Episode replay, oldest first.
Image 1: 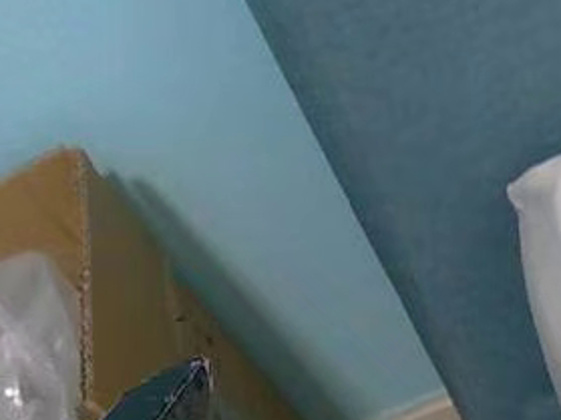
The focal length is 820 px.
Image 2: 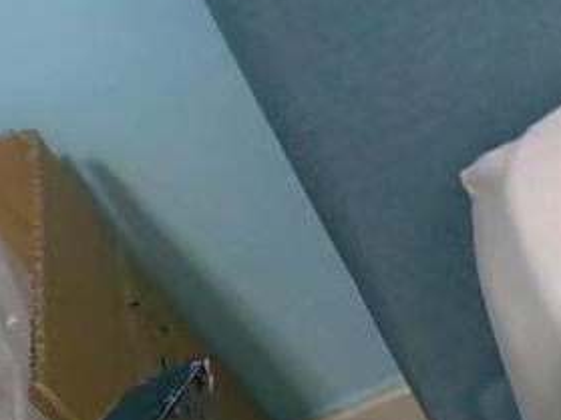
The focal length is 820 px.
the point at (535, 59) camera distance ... 37.9 centimeters
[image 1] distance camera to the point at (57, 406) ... 34.3 centimeters
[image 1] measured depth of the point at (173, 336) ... 49.1 centimeters
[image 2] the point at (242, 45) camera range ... 36.8 centimeters
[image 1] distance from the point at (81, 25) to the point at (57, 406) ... 22.8 centimeters
